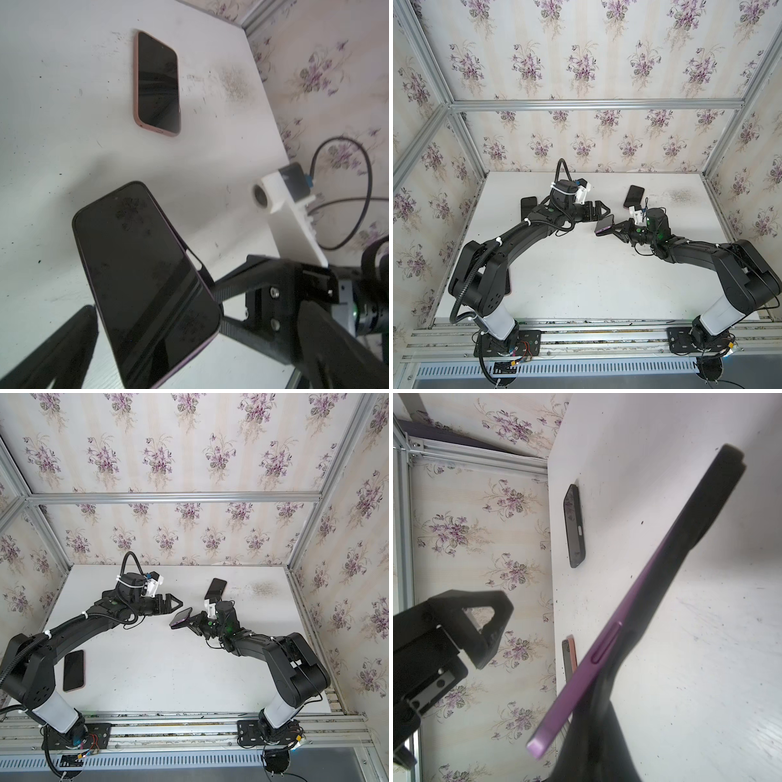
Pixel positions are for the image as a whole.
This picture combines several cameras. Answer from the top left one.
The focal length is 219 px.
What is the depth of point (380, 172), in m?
0.544
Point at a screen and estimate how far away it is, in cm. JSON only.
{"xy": [143, 280], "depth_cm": 15.9}
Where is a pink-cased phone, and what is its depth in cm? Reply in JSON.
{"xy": [157, 84], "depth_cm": 33.4}
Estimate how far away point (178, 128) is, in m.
0.344
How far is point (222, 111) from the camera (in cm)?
44.6
